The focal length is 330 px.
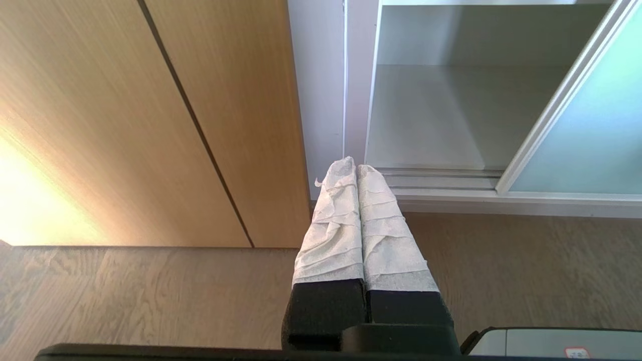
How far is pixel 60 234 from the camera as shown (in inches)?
33.11

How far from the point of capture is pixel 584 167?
76.9cm

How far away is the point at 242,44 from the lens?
41.0 cm

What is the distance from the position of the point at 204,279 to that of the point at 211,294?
0.046 meters

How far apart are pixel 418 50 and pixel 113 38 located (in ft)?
3.354

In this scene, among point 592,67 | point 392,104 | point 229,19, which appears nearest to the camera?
point 229,19

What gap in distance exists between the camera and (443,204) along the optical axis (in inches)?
35.15

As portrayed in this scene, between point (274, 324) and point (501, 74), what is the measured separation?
1.112 m

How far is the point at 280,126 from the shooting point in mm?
518

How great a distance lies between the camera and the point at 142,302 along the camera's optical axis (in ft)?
2.663

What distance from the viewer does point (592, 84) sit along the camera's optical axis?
0.594 metres

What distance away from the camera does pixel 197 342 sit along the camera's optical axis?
2.452 ft

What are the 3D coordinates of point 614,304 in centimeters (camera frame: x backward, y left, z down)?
(-75.6, -68.6, 28.0)

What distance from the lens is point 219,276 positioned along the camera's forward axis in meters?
0.839

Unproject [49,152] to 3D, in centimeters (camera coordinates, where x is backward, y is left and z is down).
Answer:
(-58.2, 48.9, -5.9)

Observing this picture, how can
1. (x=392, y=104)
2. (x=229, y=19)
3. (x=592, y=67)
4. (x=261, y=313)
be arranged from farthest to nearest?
(x=392, y=104), (x=261, y=313), (x=592, y=67), (x=229, y=19)

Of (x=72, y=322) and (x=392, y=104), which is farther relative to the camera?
(x=392, y=104)

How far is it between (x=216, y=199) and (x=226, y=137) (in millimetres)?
193

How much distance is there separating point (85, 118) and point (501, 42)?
1.235 meters

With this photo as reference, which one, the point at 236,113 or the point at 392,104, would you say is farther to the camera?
the point at 392,104

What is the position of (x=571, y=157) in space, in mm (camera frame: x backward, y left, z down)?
(-741, -575, -64)

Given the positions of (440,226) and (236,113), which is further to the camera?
(440,226)

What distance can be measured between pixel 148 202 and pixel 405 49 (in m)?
0.975
